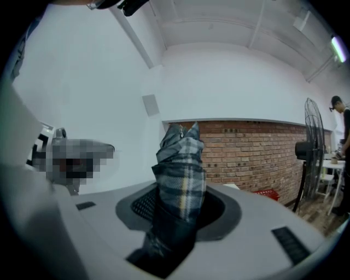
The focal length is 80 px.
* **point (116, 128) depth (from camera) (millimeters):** 514
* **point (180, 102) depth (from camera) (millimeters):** 921
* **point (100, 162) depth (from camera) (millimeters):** 385
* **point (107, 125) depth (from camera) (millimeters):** 438
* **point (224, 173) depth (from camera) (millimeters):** 854
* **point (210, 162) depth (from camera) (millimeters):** 910
